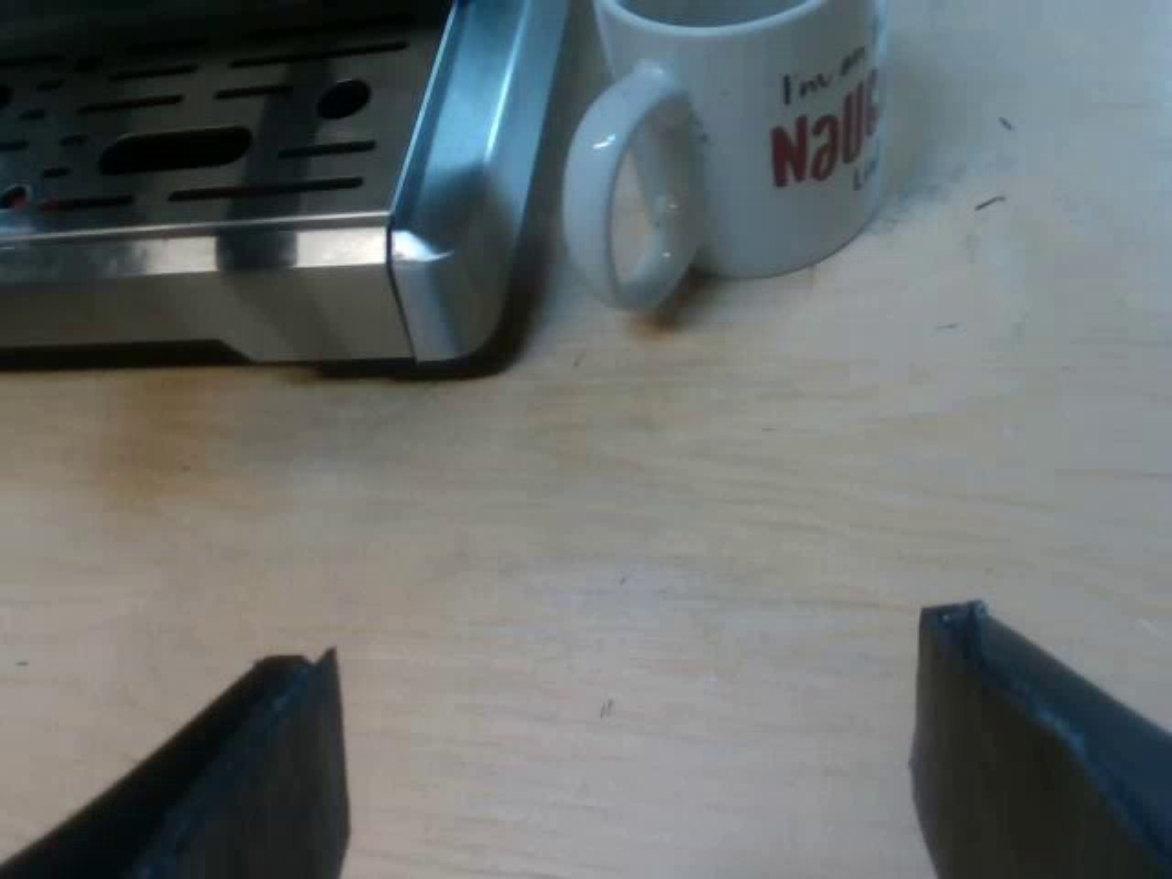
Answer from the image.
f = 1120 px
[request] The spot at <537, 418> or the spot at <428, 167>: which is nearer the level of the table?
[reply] The spot at <537, 418>
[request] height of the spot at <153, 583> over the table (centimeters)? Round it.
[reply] 0 cm
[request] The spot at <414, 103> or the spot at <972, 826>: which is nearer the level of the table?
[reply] The spot at <414, 103>
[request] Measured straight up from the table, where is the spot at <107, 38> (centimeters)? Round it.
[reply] 6 cm
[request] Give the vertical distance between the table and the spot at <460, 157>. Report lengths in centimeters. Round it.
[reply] 5 cm
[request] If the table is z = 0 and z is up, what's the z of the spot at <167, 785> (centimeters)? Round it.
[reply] 20 cm
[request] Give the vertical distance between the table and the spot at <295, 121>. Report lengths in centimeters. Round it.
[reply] 6 cm
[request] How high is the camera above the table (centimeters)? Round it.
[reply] 28 cm
